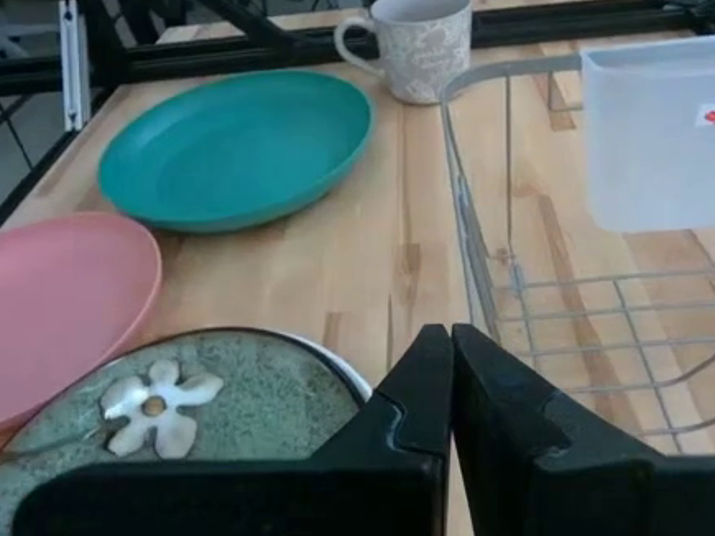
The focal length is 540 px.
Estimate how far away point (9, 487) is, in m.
0.27
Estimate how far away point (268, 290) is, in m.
0.40
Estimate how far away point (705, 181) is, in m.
0.30
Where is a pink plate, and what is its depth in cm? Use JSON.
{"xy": [17, 316], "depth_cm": 39.0}
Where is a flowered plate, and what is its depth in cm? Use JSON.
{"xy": [237, 393], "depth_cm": 31.1}
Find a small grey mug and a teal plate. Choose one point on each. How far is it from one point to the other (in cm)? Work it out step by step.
Small grey mug: pixel (411, 45), depth ≈ 52.4 cm
Teal plate: pixel (240, 152), depth ≈ 53.3 cm
Difference in the image plane ≈ 19.9 cm
Depth difference = 53.3 − 52.4 = 0.9 cm
Straight-line distance = √(difference in the image plane² + depth difference²) = √(19.9² + 0.9²) = 19.9 cm
